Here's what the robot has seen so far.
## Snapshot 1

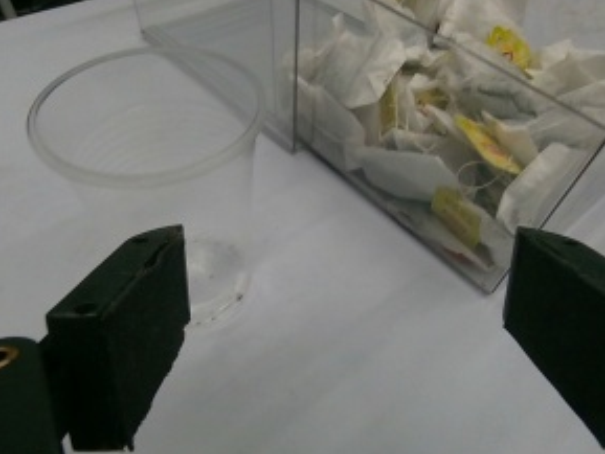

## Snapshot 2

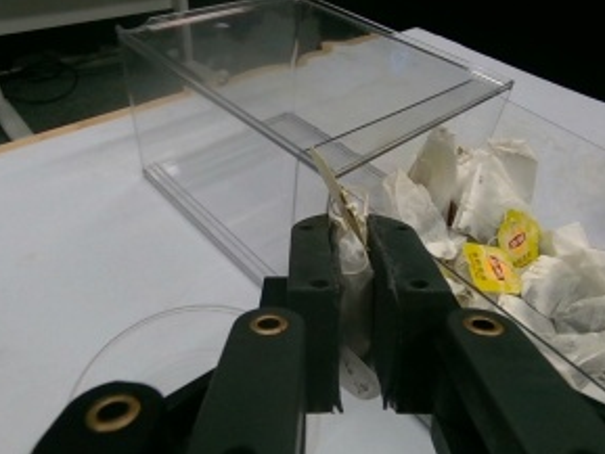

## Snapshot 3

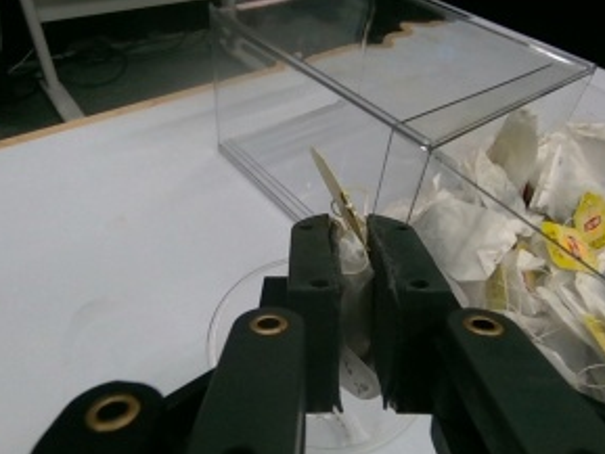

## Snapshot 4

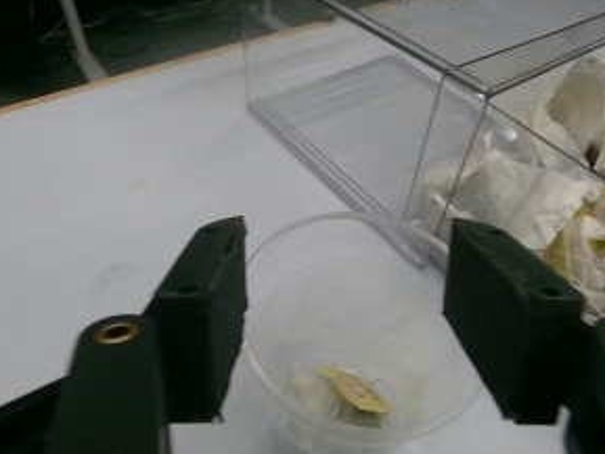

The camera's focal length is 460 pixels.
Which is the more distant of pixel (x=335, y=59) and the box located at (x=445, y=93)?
Pixel (x=335, y=59).
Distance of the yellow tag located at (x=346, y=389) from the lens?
Approximately 17.0 cm.
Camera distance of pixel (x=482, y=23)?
Looks like 32.1 cm.
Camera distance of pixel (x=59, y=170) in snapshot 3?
33.6 cm, roughly.
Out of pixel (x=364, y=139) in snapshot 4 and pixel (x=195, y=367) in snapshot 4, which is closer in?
Looks like pixel (x=195, y=367) in snapshot 4.
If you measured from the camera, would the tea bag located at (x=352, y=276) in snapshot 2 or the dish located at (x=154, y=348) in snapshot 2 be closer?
The tea bag, by the look of it.
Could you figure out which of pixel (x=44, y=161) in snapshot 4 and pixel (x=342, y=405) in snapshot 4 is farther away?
Pixel (x=44, y=161) in snapshot 4 is more distant.
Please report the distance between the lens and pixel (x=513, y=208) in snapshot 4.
Pixel (x=513, y=208) in snapshot 4 sits about 20.6 cm away.
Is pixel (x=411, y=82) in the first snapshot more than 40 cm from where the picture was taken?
No
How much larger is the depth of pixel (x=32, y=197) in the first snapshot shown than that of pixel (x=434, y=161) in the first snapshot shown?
4.7 cm more distance.
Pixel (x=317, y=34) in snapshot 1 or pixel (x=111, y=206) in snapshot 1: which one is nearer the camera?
I'd say pixel (x=111, y=206) in snapshot 1.
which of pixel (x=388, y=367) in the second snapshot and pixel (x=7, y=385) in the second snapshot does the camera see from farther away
Pixel (x=7, y=385) in the second snapshot, it's more distant.
